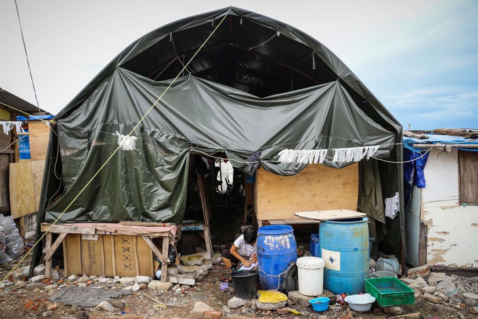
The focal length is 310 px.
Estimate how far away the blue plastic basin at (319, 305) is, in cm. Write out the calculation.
Opposite edges: (308, 302), (329, 302)
Real size: about 33.0 cm
Size in the image = 329 - 308 = 21 px
Distance from the camera = focal length * real size / size in the image = 310 * 33.0 / 21 = 487.1 cm
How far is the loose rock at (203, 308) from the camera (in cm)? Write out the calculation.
Opposite edges: (191, 309), (214, 309)
Real size: about 37.8 cm
Size in the image = 214 - 191 = 23 px
Distance from the camera = focal length * real size / size in the image = 310 * 37.8 / 23 = 509.5 cm
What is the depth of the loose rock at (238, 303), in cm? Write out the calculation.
Opposite edges: (227, 302), (246, 302)
Real size: about 32.4 cm
Size in the image = 246 - 227 = 19 px
Distance from the camera = focal length * real size / size in the image = 310 * 32.4 / 19 = 528.6 cm
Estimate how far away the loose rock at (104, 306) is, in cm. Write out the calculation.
Opposite edges: (96, 305), (114, 309)
Real size: about 30.8 cm
Size in the image = sqrt((114 - 96)^2 + (309 - 305)^2) = 18 px
Distance from the camera = focal length * real size / size in the image = 310 * 30.8 / 18 = 530.4 cm
